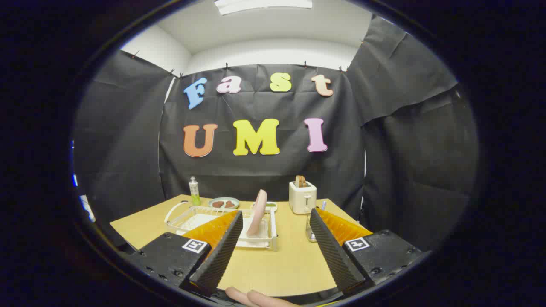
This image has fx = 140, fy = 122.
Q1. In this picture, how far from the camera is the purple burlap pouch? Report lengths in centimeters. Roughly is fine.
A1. This image doesn't seem to have a purple burlap pouch in it.

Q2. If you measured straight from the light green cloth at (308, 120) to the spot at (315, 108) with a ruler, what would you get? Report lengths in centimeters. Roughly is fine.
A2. I don't see any light green cloth in this image.

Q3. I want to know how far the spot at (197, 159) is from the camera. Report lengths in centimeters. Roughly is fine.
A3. Around 96 centimeters

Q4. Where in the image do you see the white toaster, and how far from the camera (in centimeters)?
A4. (302, 197), 67 centimeters

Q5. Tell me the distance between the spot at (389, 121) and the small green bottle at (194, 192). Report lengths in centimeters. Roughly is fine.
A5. Around 134 centimeters

